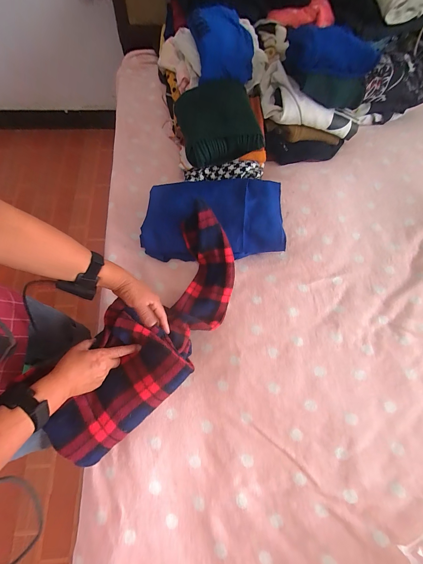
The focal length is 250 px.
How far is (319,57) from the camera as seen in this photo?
0.580m

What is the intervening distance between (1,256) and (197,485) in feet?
1.745

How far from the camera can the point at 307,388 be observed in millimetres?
516

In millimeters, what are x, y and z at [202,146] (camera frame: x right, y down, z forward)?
(-22, -325, 594)

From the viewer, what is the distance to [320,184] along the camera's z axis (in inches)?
27.71

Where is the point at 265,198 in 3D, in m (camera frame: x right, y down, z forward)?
(0.132, -0.205, 0.608)

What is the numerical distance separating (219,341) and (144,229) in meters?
0.335

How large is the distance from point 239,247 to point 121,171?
472 millimetres

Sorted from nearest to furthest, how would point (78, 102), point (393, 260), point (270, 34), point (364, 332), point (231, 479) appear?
point (231, 479)
point (364, 332)
point (393, 260)
point (270, 34)
point (78, 102)

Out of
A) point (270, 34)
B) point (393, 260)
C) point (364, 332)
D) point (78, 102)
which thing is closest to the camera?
point (364, 332)

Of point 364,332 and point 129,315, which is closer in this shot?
point 129,315

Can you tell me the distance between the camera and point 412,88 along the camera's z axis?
0.719 m

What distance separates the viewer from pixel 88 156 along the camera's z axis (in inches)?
56.02

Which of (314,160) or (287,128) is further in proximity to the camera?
(314,160)

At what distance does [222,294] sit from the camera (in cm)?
56.4

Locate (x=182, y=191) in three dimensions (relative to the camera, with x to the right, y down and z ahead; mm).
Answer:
(-75, -236, 644)

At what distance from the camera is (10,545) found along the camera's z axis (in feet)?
2.632

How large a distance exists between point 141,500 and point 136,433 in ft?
0.373

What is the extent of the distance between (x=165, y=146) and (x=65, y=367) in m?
0.688

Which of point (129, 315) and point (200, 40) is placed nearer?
point (129, 315)

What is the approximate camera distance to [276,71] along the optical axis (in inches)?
25.14

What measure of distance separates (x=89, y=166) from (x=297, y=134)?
1182 mm

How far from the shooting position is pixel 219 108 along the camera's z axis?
23.23 inches
